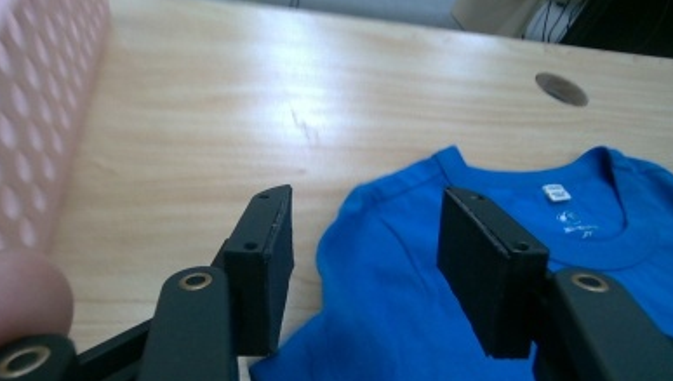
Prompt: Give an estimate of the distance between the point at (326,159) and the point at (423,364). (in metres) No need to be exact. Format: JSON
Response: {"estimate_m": 0.11}

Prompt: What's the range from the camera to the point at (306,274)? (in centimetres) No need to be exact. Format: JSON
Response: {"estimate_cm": 16}

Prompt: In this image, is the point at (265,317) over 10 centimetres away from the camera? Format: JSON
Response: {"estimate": false}

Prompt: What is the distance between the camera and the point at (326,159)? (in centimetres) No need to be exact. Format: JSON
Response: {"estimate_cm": 21}

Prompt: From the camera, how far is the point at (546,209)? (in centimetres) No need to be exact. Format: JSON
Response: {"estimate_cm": 22}

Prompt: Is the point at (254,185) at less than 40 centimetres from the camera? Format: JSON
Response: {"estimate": true}

